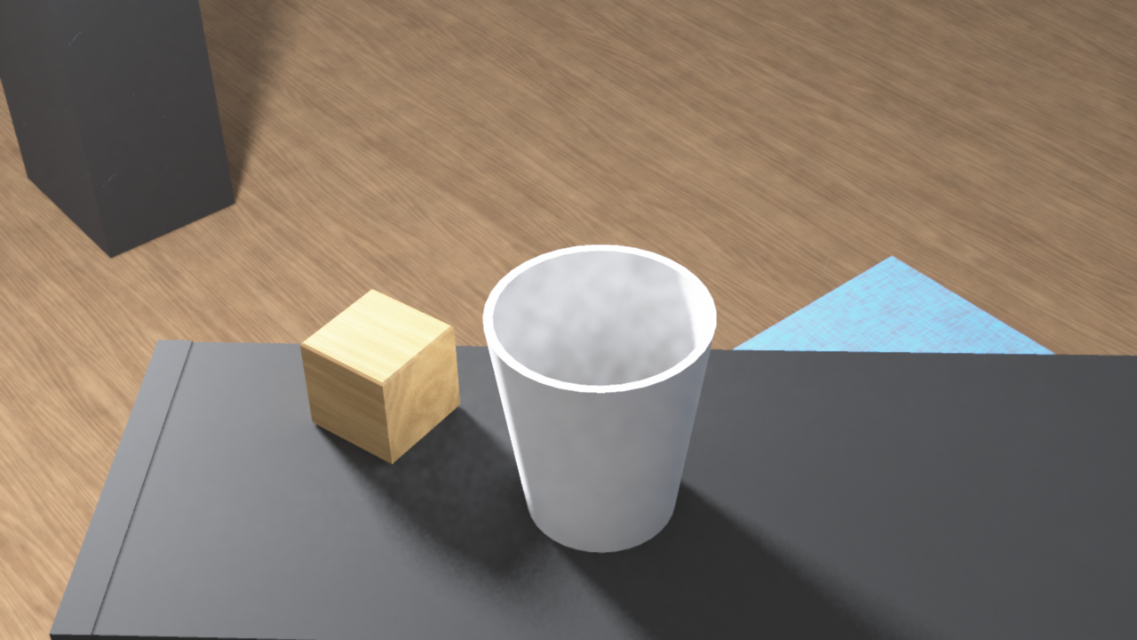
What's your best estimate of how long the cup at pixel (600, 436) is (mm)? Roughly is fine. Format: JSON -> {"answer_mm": 106}
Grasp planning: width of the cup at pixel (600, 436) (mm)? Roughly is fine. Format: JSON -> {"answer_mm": 69}
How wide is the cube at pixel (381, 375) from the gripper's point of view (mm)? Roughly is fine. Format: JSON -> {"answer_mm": 63}
